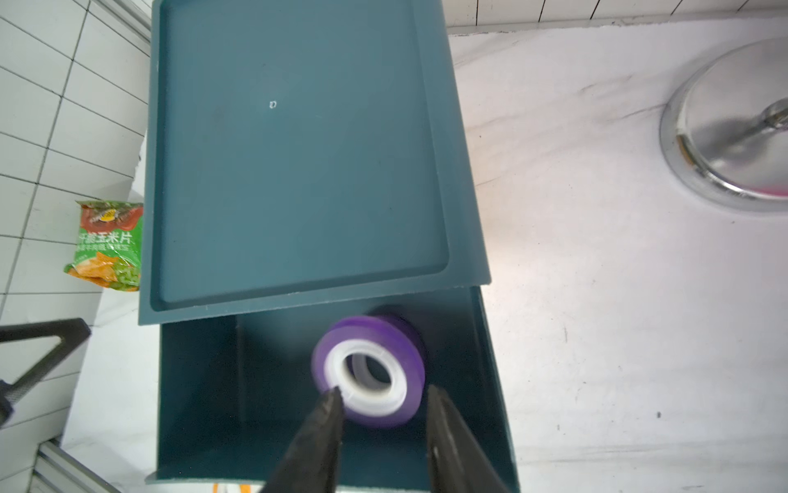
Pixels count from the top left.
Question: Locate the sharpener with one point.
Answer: I don't see the sharpener anywhere in the frame.

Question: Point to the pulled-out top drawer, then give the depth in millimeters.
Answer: (195, 384), 183 millimeters

